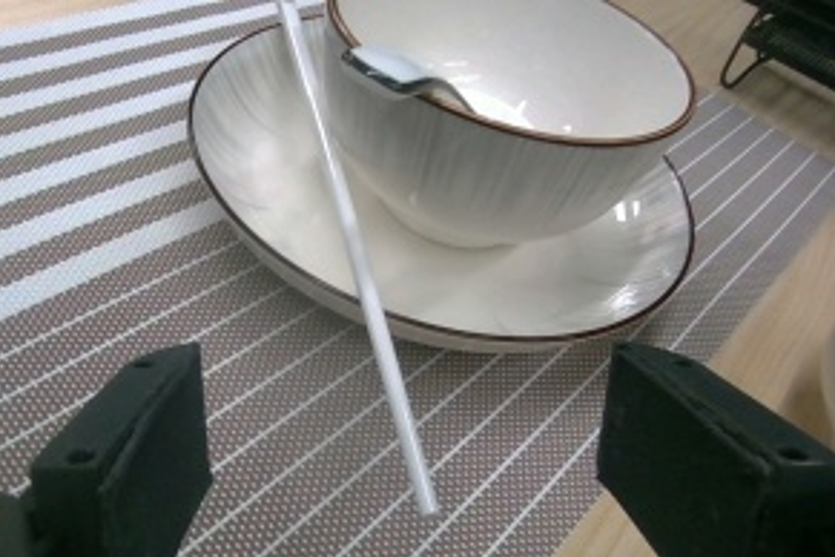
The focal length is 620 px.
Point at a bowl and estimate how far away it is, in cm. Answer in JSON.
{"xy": [497, 176], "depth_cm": 16.3}
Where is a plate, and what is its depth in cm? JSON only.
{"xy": [523, 297], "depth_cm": 21.3}
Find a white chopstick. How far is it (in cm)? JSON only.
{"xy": [408, 434], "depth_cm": 13.8}
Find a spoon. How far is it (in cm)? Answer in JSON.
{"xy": [388, 70], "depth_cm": 13.2}
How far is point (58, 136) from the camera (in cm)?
23.3
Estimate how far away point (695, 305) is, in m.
0.241
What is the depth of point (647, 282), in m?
0.207
